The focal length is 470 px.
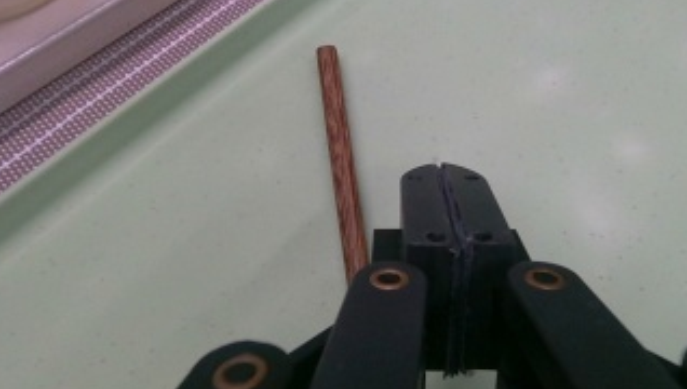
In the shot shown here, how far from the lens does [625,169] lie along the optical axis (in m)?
0.129

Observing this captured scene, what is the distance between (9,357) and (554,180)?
0.154m

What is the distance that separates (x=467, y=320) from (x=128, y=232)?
0.105m

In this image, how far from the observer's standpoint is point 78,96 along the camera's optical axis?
0.170 metres

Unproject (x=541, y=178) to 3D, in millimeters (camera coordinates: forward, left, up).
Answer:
(131, -58, 5)

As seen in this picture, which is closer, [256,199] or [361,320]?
[361,320]

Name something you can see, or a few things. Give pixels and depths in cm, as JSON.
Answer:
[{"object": "brown wooden chopstick", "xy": [342, 154], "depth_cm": 14.1}]

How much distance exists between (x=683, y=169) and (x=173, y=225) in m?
0.149

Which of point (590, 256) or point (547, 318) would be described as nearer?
point (547, 318)

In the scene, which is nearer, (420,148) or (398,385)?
(398,385)

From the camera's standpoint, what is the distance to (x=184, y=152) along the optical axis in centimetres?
15.2

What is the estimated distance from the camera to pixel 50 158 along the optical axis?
145 mm

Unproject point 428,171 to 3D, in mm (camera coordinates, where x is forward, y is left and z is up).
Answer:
(99, -18, 5)

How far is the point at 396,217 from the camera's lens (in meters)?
0.133

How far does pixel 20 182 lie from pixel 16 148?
28 millimetres

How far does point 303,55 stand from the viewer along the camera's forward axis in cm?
16.3

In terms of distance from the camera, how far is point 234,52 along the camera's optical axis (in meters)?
0.161

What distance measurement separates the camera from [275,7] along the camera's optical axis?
163mm
